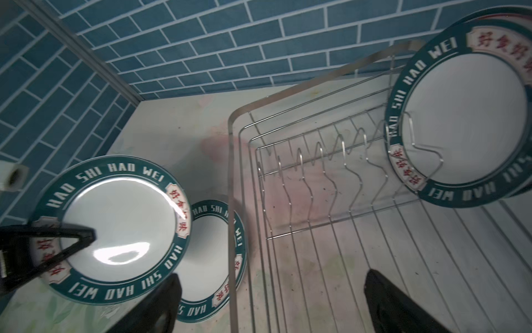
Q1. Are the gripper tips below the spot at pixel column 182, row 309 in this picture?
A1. no

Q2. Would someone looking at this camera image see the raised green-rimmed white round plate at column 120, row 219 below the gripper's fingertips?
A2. no

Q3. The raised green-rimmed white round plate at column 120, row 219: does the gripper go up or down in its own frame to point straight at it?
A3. down

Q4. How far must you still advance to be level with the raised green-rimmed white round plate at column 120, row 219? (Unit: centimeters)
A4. 12.8

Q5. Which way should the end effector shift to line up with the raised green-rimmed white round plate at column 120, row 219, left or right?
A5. left

